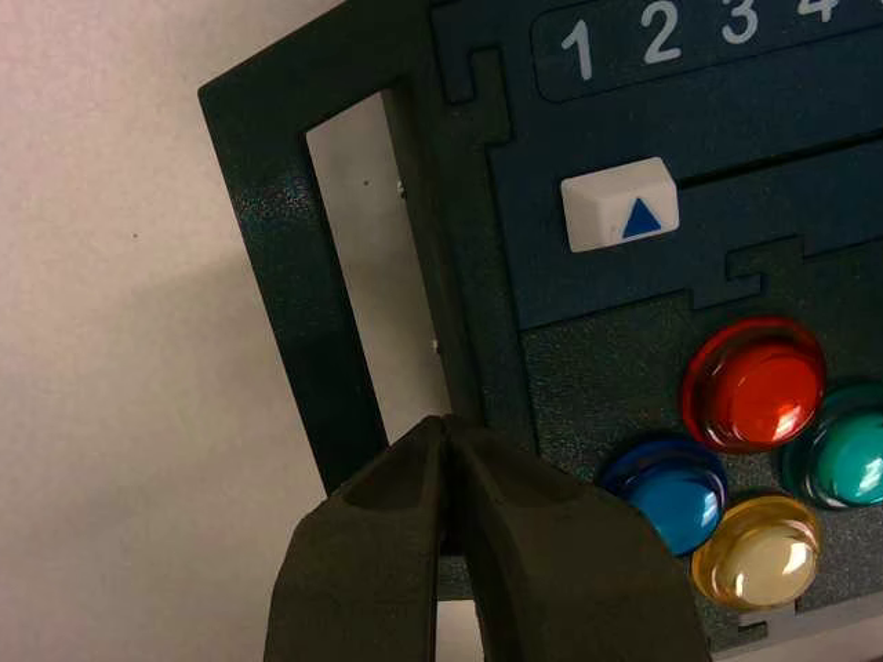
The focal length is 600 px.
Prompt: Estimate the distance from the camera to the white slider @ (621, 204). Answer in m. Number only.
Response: 0.106

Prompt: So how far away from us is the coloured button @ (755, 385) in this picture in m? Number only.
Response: 0.123

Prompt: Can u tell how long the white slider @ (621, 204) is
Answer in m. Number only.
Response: 0.020

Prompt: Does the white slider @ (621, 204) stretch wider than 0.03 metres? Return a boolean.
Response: false

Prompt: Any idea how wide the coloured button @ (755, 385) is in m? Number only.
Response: 0.029

